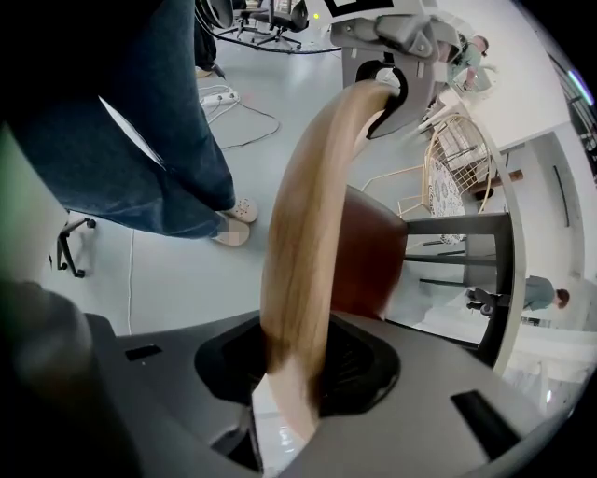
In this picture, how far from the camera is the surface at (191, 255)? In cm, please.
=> About 61.7 cm.
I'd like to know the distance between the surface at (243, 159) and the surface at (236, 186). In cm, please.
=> I get 17.9 cm.
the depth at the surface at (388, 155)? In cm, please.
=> Depth: 101.9 cm.
